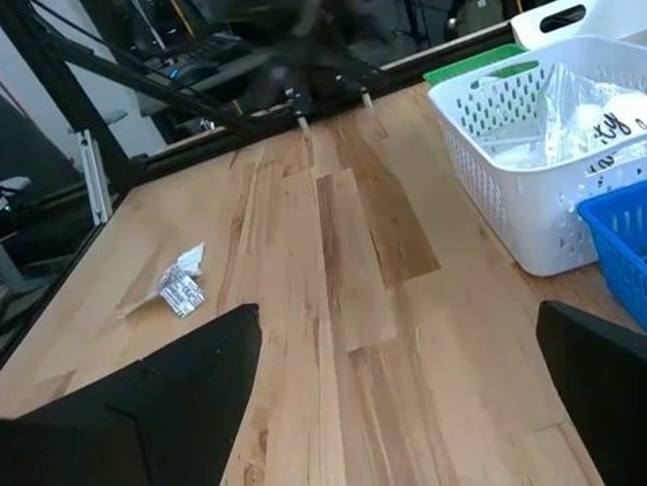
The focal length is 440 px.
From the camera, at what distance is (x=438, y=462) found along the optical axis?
20.5cm

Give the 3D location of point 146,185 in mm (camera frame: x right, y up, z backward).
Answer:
(-288, 94, -742)

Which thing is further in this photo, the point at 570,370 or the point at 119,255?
the point at 119,255

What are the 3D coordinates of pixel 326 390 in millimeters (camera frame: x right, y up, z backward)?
(3, -90, -265)

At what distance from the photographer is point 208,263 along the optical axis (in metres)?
0.448

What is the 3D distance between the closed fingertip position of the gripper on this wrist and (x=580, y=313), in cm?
3.9

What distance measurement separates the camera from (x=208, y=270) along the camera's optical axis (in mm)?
438

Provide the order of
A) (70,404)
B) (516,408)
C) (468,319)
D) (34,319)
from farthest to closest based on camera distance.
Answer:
(34,319), (468,319), (516,408), (70,404)

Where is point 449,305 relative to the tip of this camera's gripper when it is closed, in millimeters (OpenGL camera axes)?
(63, -23, -174)

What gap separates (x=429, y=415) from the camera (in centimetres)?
22.7

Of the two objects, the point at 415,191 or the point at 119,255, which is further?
the point at 119,255

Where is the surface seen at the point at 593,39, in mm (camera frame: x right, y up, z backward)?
(225, 170, -340)

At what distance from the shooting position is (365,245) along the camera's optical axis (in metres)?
0.375

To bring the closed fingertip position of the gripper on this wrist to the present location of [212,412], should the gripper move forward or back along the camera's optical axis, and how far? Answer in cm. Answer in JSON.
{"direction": "back", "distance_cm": 2.6}

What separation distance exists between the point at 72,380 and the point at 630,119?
0.446 meters

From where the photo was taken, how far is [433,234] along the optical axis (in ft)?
1.153

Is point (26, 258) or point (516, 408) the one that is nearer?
point (516, 408)

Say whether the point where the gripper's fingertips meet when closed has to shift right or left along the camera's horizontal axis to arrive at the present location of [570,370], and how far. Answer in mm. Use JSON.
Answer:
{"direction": "right", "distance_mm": 31}

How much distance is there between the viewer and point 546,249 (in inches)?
9.83

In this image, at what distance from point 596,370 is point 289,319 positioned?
0.268m

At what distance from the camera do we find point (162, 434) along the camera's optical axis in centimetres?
6.6

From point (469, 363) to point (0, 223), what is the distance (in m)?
0.854

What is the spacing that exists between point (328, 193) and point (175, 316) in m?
0.199

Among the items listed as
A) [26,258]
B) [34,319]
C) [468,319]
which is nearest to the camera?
[468,319]

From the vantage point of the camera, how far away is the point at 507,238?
11.20 inches

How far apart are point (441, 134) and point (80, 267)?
467 mm

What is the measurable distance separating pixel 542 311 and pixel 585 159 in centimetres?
14.8
